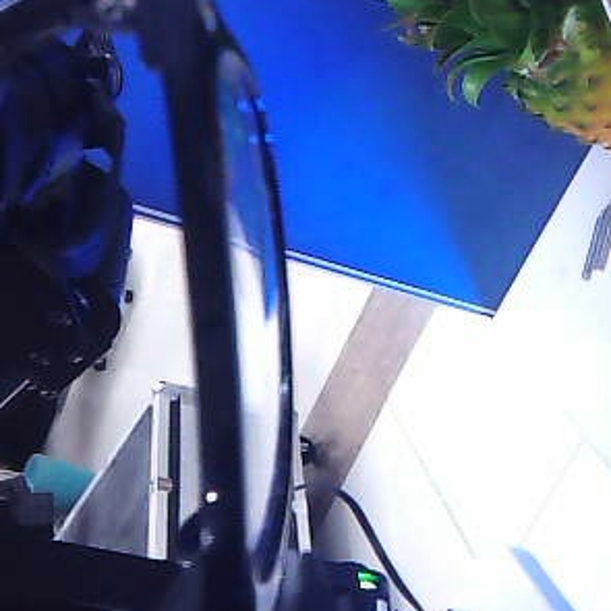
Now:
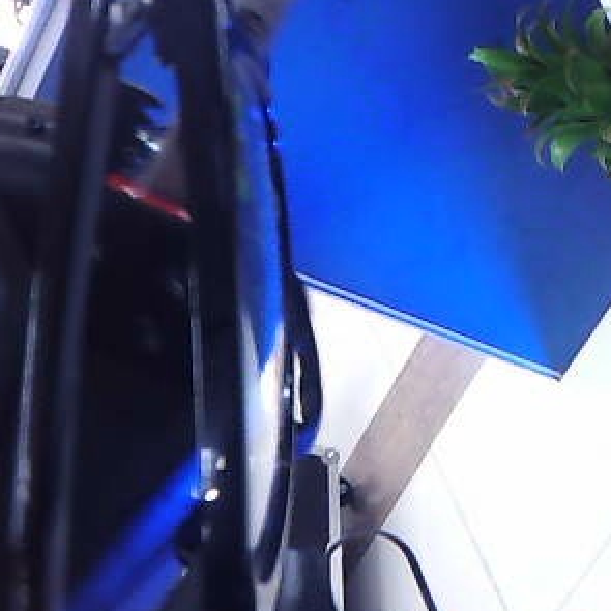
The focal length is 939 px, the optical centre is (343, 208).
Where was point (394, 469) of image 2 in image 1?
[354, 423]
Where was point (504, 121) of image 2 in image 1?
[415, 60]
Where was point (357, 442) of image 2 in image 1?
[316, 399]
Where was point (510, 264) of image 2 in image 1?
[435, 205]
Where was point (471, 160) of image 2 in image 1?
[386, 103]
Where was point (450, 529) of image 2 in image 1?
[410, 476]
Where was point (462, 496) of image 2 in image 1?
[420, 443]
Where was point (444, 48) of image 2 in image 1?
out of view
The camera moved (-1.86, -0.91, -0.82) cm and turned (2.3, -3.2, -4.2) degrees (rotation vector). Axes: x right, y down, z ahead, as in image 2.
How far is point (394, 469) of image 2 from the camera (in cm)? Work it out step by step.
Same point in image 1: (354, 423)
Lens distortion: small
Without the rotation = (354, 423) rotated by (-2.3, 3.2, 4.2) degrees = (389, 466)
Disparity in x = 389 − 394 = -5 px, too small to triangulate
Depth by eye ≈ 258.3 cm
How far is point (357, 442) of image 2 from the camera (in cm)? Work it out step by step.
Same point in image 1: (316, 399)
Lens distortion: small
Without the rotation = (316, 399) rotated by (-2.3, 3.2, 4.2) degrees = (353, 438)
Disparity in x = 353 − 357 = -4 px, too small to triangulate
Depth by eye ≈ 285.1 cm
